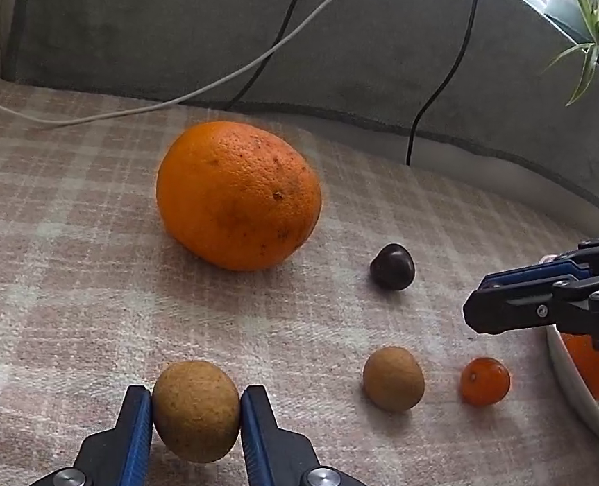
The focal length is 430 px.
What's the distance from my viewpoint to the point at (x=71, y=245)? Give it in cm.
16.6

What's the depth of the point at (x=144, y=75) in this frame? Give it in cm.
29.8

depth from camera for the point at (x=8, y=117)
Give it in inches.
8.7

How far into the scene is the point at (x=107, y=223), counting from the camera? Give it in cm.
18.4

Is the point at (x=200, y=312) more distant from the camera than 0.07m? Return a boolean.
true

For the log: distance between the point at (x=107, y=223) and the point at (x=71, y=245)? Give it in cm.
2.3

